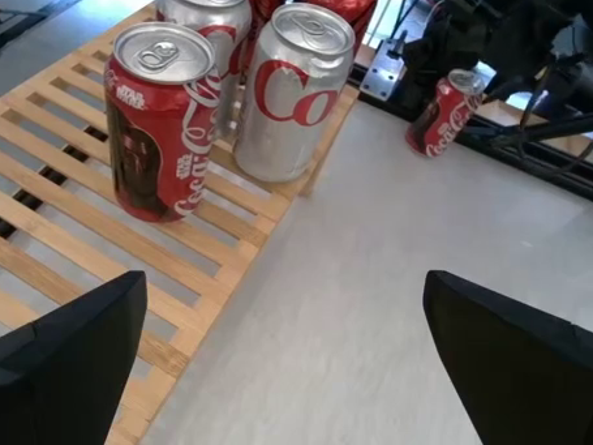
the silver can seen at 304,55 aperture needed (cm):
5.9
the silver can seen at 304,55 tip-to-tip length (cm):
12.6
